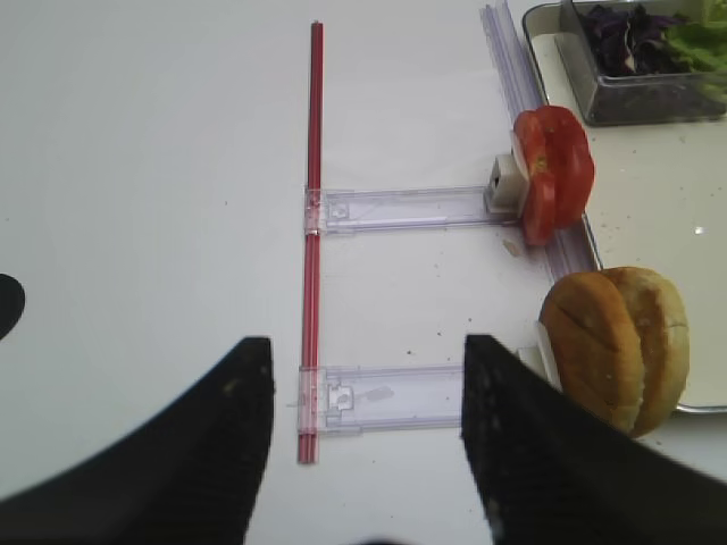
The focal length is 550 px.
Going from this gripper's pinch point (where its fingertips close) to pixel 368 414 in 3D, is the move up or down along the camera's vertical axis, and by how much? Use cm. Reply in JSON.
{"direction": "down", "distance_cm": 7.0}

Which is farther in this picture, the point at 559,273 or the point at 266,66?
the point at 266,66

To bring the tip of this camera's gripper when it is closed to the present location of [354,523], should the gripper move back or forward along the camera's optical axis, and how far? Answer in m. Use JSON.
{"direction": "forward", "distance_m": 0.174}

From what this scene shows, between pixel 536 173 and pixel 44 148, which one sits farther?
pixel 44 148

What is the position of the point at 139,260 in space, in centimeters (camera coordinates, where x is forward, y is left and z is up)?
(39.0, 15.7, -1.0)

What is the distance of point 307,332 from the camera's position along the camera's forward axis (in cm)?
35.5

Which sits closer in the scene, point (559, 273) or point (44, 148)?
point (559, 273)

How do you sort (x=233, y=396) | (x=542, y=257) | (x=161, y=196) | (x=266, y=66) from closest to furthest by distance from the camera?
(x=233, y=396)
(x=542, y=257)
(x=161, y=196)
(x=266, y=66)

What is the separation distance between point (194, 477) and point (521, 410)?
1.87 inches

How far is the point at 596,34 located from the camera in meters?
0.454

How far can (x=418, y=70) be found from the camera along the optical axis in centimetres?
48.7

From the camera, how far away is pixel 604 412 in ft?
0.842

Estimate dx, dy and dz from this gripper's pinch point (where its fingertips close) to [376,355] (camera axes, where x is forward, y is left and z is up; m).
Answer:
(0.225, -0.006, -0.040)

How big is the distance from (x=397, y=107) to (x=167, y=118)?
19.1cm

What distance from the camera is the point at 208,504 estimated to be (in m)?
0.077

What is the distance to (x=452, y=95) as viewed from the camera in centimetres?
46.9

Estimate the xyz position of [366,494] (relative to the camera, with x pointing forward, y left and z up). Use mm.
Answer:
(302, -1, -134)

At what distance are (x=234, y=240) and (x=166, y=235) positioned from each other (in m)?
0.050

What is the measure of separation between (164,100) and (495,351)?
445 millimetres

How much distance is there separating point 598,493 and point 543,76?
1.529ft

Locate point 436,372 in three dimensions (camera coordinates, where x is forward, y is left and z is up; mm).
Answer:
(338, -44, -77)

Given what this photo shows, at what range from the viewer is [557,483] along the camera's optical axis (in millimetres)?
69

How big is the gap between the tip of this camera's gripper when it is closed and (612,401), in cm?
17.6

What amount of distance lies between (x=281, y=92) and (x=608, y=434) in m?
0.445

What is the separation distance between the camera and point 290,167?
17.02 inches

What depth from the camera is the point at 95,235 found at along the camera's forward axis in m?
0.403

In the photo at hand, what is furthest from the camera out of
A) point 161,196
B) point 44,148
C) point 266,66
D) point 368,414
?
point 266,66
